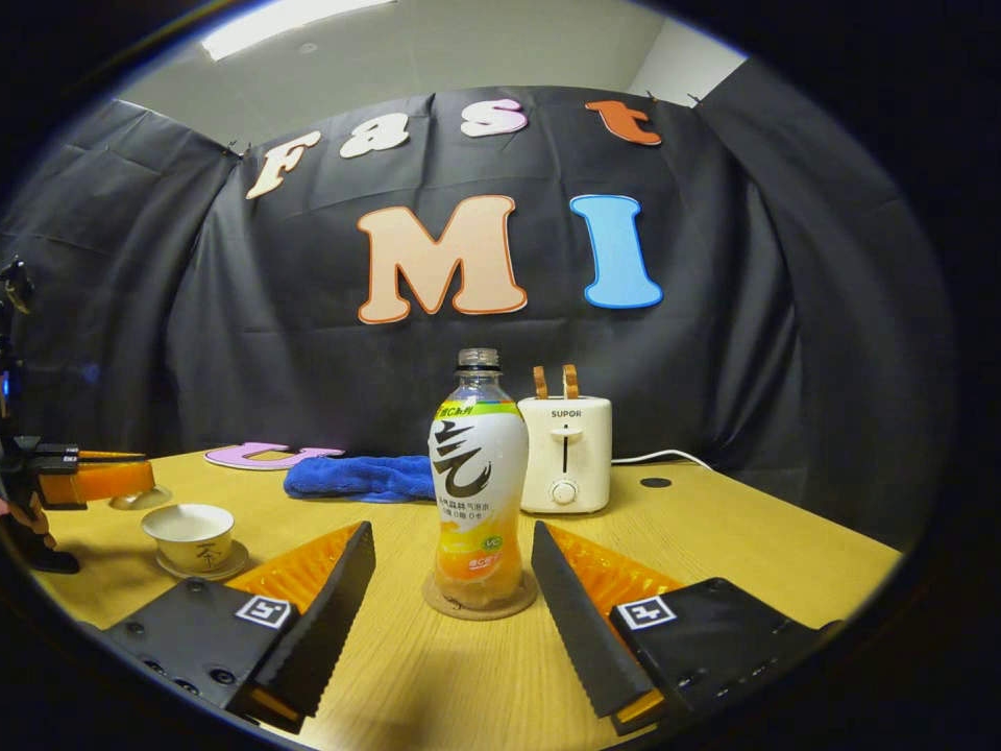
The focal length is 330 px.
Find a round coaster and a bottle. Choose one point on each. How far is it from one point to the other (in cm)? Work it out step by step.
Round coaster: pixel (505, 608), depth ≈ 20.1 cm
Bottle: pixel (477, 434), depth ≈ 20.1 cm
Offset across the image ≈ 16.2 cm
Depth offset = 20.1 - 20.1 = 0.0 cm
Straight-line distance = √(offset across the image² + depth offset²) = √(16.2² + 0.0²) = 16.2 cm
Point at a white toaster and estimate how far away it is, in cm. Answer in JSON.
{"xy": [574, 467], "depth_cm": 41.8}
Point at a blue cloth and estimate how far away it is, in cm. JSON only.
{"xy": [365, 478], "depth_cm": 49.8}
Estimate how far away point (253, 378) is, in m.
0.872
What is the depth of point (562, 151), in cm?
68.3
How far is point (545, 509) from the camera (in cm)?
41.1
